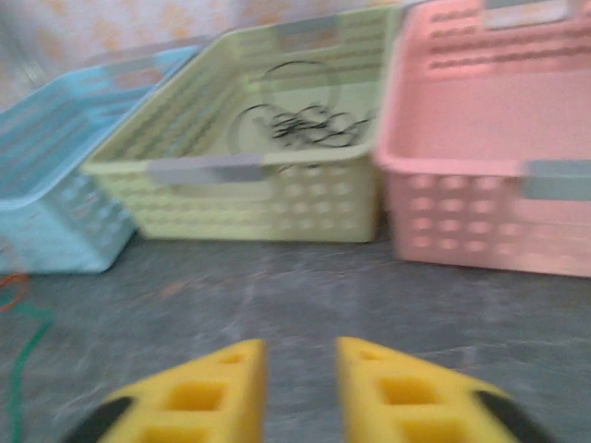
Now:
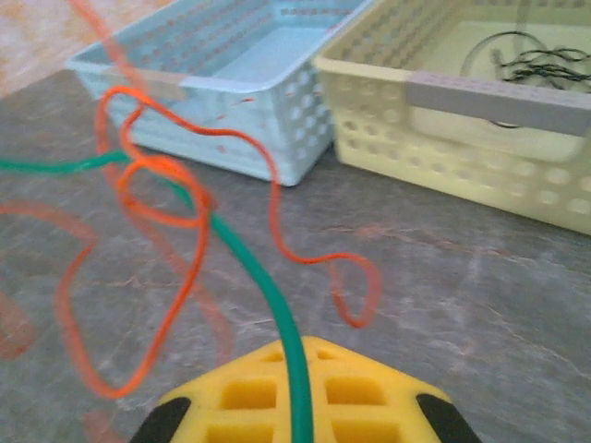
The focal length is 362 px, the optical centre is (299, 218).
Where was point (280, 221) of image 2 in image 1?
[96, 304]
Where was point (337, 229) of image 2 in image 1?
[145, 296]
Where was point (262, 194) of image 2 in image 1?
[80, 285]
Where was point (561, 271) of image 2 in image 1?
[308, 275]
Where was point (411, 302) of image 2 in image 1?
[201, 336]
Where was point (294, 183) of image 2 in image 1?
[106, 267]
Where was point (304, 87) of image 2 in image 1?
[84, 187]
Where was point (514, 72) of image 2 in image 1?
[278, 131]
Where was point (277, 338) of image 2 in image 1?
[90, 409]
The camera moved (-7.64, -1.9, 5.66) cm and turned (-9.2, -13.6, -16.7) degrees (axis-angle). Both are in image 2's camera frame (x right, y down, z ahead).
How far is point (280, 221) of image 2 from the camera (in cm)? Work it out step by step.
Match in image 1: (96, 304)
Lens distortion: small
With the camera's turn undone = (96, 304) rotated by (9.2, 13.6, 16.7) degrees = (192, 196)
Shift in x = 192 − 280 = -88 px
Pixels from centre = 192 − 299 = -107 px
Depth = (focal length × move right − pixels from centre × move ahead) / shift = (362 × (-7.64) − (-107) × 5.66) / (-88) = (-2765.68 − (-605.62)) / (-88) = -2160.06 / (-88) = 24.5 cm
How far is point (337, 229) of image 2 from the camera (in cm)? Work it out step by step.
Match in image 1: (145, 296)
Lens distortion: small
With the camera's turn undone = (145, 296) rotated by (9.2, 13.6, 16.7) degrees = (233, 202)
Shift in x = 233 − 337 = -104 px
Pixels from centre = 233 − 299 = -66 px
Depth = (focal length × move right − pixels from centre × move ahead) / shift = (362 × (-7.64) − (-66) × 5.66) / (-104) = (-2765.68 − (-373.56)) / (-104) = -2392.12 / (-104) = 23.0 cm
